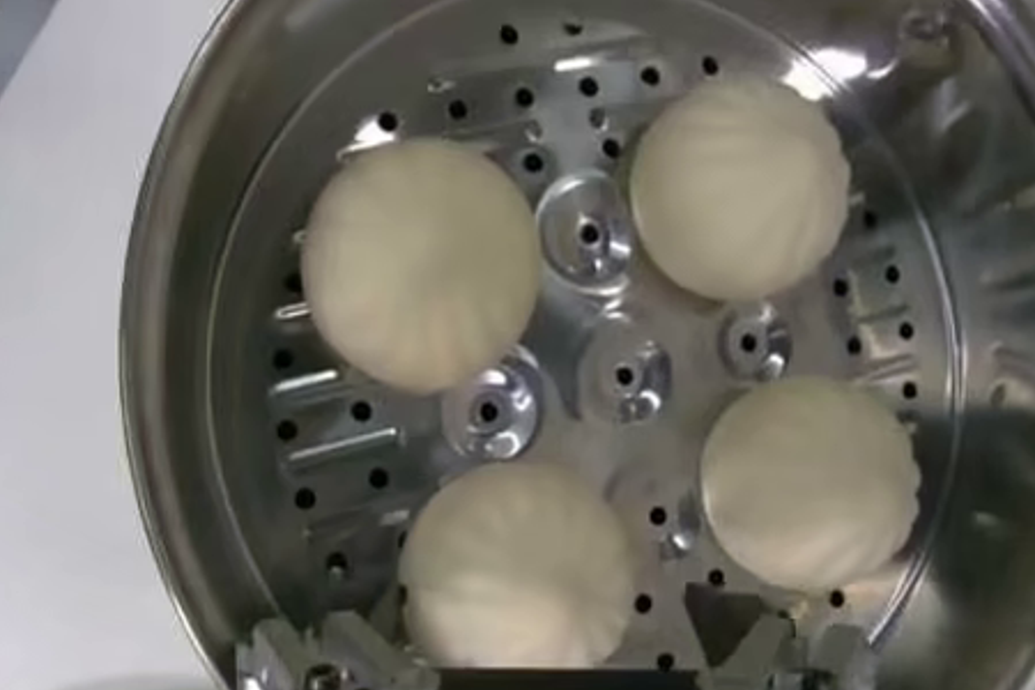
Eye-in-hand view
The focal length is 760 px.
1. Width of the others located at (422, 265) please. Give it in mm.
70 mm or so.
2. Need the farther of the steamer located at (159, 385) and the others located at (422, 265) from the camera.
Probably the others.
